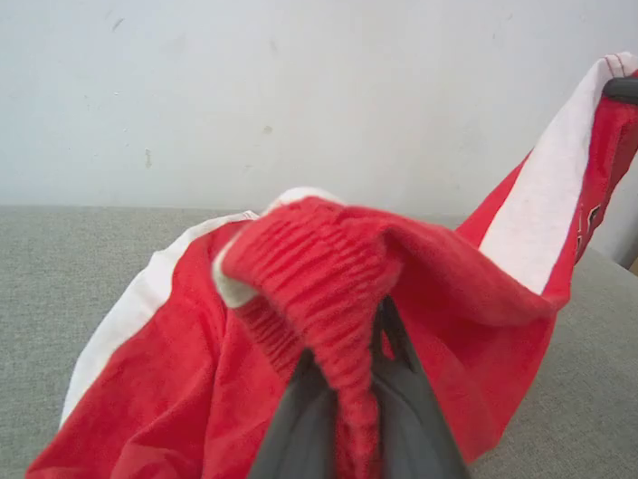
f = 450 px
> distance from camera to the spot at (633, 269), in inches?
37.4
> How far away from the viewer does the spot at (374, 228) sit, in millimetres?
82
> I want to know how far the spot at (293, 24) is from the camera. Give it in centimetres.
47.1
